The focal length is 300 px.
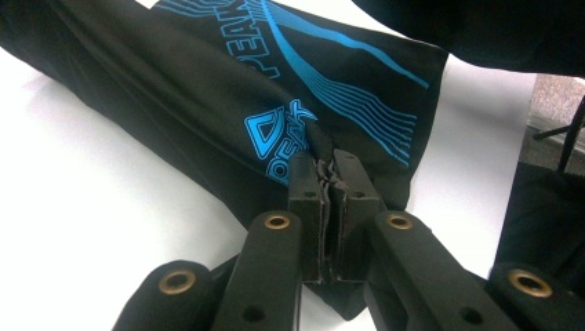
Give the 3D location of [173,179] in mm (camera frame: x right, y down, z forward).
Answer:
(-91, 11, 227)

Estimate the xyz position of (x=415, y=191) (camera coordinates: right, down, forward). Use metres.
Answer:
(0.095, 0.019, 0.230)

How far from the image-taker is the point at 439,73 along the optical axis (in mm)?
297

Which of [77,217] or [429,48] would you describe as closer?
[77,217]

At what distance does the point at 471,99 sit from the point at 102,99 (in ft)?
1.048

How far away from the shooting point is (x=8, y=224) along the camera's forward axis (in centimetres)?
20.3

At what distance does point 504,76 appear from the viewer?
12.18 inches

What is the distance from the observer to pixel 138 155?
0.238 metres

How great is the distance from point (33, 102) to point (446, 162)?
14.29 inches

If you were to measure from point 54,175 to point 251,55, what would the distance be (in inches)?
7.86

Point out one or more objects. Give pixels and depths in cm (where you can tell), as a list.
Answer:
- fabric [171, 83]: 16.1 cm
- blue logo [279, 135]

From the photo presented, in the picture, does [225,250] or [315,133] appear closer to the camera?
[315,133]

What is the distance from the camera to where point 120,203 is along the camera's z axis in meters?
0.214

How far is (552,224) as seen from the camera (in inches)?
10.10

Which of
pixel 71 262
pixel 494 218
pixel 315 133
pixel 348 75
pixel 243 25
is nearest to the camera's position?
pixel 315 133

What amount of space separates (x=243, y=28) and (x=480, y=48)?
0.756 ft

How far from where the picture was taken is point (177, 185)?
0.224 meters

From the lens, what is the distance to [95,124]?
25.4cm
